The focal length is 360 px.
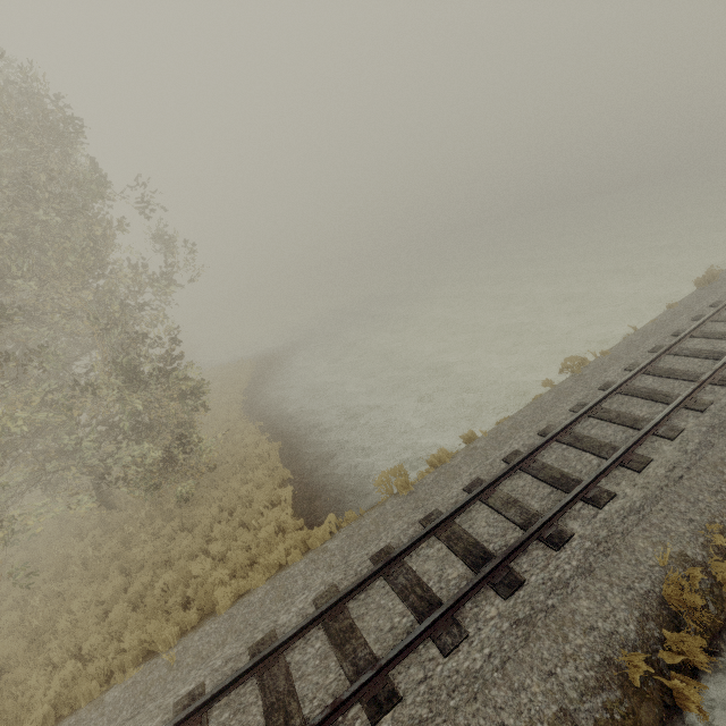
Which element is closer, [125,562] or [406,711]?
[406,711]

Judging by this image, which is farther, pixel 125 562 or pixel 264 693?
pixel 125 562

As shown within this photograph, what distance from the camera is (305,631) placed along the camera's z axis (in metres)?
6.84

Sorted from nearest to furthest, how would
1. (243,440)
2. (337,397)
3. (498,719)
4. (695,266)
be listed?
(498,719) → (243,440) → (337,397) → (695,266)

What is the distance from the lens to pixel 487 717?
512 centimetres

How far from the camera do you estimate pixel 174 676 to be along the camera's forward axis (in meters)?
7.07

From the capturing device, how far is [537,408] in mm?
11398

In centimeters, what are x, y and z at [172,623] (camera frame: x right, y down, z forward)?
(-435, 596, 830)

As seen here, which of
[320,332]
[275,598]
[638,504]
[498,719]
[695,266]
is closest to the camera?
[498,719]

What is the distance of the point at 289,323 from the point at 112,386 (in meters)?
32.4

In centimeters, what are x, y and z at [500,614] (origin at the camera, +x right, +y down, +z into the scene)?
(233, 426, 615)

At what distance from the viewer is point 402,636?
6305mm

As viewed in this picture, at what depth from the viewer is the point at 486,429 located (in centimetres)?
1267

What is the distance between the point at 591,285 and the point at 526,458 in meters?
19.8

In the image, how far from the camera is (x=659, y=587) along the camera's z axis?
235 inches

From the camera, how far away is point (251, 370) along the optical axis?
28.0m

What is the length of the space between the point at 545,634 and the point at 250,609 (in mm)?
5872

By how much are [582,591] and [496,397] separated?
28.9ft

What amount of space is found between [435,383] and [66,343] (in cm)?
1430

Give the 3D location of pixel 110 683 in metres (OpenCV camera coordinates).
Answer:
(-5.41, 6.87, 7.78)

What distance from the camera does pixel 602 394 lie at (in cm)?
1041

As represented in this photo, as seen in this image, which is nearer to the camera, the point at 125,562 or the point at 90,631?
the point at 90,631
